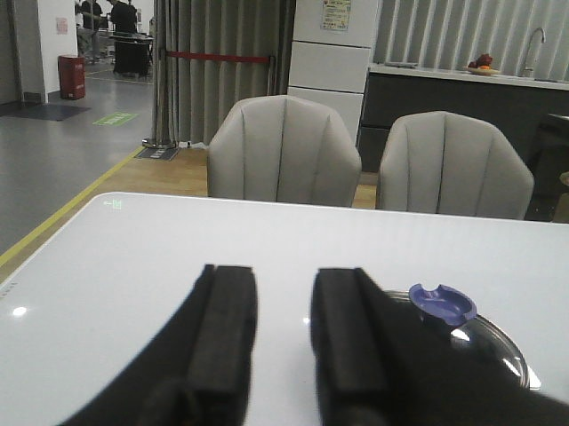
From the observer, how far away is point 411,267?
74.9 centimetres

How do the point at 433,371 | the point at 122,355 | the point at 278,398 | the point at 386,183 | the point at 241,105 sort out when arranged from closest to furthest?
1. the point at 433,371
2. the point at 278,398
3. the point at 122,355
4. the point at 386,183
5. the point at 241,105

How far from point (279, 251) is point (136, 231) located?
0.257 m

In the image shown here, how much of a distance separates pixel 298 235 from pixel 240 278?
71.0 cm

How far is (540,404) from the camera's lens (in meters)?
0.071

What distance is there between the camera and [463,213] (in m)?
1.425

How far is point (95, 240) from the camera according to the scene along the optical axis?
72.8 cm

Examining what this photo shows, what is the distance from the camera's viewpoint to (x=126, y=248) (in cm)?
71.6

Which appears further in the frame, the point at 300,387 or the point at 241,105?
the point at 241,105

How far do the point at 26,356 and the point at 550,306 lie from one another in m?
0.715

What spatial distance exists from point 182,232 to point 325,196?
0.680 metres

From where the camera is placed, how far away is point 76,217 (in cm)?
79.6

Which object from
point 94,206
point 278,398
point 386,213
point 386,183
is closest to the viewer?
point 278,398

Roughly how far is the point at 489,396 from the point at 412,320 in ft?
0.084

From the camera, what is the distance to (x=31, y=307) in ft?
1.830

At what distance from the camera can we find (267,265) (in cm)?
71.0

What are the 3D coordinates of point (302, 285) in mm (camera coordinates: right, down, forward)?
(27, 140, 664)

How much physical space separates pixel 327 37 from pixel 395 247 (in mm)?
2575

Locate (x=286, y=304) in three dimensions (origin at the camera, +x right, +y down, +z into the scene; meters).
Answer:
(0.002, 0.157, 0.612)

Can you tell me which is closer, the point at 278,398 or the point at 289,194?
the point at 278,398

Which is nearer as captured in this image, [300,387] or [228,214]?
[300,387]

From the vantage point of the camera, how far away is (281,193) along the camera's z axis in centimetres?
145.4

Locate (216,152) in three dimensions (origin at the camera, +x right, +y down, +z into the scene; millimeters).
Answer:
(-206, -124, 1307)
